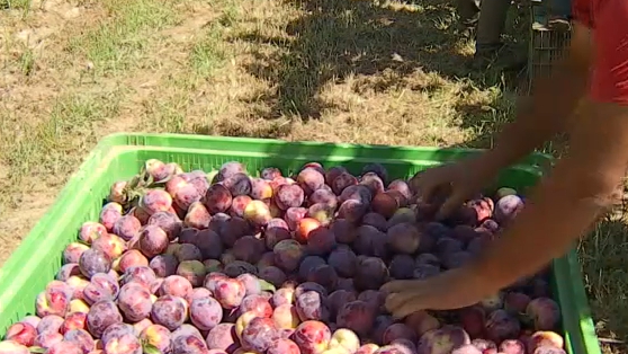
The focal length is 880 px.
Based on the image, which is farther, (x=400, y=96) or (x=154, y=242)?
(x=400, y=96)

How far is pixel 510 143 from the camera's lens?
196cm

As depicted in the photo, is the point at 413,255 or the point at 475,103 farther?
the point at 475,103

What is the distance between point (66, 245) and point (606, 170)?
1.33m

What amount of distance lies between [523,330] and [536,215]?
1.69 feet

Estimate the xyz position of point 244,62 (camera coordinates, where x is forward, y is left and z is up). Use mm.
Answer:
(4205, 334, 551)

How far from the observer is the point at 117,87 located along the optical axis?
3.97 m

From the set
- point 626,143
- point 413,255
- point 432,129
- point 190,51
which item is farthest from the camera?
point 190,51

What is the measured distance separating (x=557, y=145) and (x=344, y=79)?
112 centimetres

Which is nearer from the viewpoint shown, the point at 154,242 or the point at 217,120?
the point at 154,242

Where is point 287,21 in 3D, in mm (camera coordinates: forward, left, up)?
(4635, 141, 825)

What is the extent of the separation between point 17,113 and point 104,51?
654 mm

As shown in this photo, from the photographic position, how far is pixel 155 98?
3.87 meters

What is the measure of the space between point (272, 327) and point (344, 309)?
16 centimetres

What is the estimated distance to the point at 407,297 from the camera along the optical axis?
1748 millimetres

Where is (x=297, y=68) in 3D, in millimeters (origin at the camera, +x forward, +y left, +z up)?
(4127, 77, 514)

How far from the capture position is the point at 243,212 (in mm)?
2228

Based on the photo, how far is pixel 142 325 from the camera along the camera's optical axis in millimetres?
1916

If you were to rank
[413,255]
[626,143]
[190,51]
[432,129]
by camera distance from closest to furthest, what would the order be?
[626,143], [413,255], [432,129], [190,51]

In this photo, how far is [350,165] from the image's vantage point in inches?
94.6

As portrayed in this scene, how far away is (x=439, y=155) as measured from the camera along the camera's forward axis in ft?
7.70

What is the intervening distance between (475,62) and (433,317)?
2.36m

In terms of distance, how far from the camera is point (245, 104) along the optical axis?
3838 millimetres
